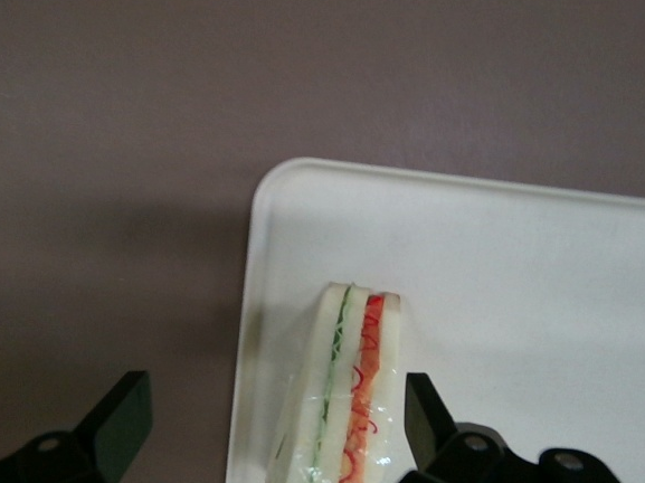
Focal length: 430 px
Operator: Which of these two is further from the camera: the surface at [590, 27], the surface at [508, 473]?
Robot: surface at [590, 27]
Operator: What depth would a depth sensor at the camera report for the surface at [587, 261]? I need it in cm.
Robot: 28.6
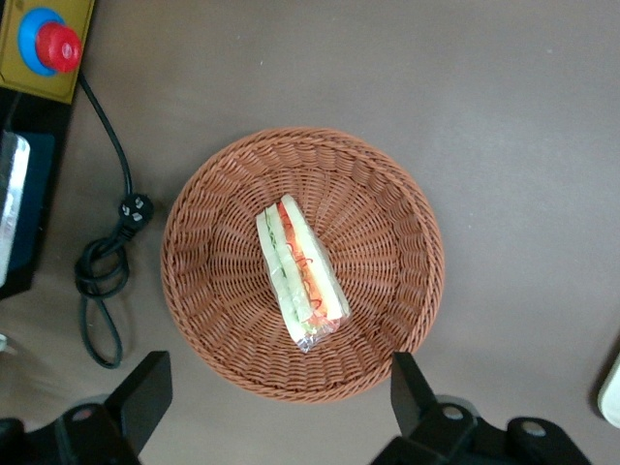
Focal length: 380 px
Operator: What depth would a depth sensor at the camera report for the surface at [235, 49]? I need it in cm.
Robot: 40.4
